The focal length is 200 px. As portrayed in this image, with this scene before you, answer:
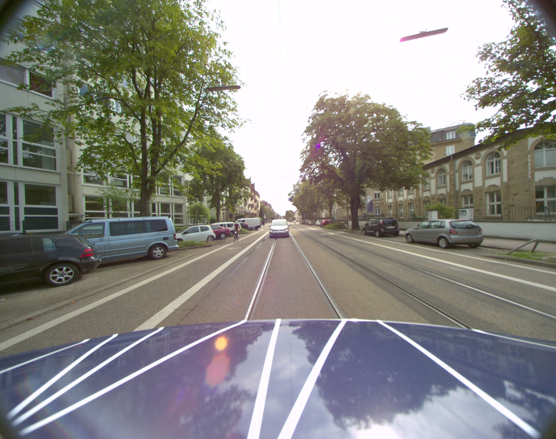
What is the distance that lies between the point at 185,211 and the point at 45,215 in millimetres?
14706

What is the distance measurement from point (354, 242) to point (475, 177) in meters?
15.9

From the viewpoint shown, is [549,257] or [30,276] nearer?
[30,276]

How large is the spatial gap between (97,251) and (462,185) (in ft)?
96.9

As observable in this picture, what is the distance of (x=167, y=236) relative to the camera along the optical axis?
904 centimetres

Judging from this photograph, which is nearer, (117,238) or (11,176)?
(117,238)

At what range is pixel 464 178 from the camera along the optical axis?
20.5 m

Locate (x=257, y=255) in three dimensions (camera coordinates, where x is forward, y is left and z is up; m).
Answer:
(9.62, 1.06, -1.66)

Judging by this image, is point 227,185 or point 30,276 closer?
point 30,276

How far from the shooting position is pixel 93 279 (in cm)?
638

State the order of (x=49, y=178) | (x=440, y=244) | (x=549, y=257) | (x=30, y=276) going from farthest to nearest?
(x=49, y=178) → (x=440, y=244) → (x=549, y=257) → (x=30, y=276)

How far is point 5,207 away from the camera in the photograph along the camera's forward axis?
10.6 m

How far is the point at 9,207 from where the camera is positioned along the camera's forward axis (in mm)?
10722

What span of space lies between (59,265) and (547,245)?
19087mm

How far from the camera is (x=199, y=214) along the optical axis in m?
29.2

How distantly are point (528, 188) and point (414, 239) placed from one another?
12580 millimetres

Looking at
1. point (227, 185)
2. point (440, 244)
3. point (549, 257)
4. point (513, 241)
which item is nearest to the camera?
point (549, 257)

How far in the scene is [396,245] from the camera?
11626 millimetres

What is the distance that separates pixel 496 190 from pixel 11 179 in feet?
113

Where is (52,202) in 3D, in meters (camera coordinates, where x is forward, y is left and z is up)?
(13.18, 15.29, 1.32)

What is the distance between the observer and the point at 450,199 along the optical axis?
2176cm

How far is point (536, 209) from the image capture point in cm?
1743

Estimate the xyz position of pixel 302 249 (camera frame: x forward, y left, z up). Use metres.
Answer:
(10.85, -1.33, -1.55)
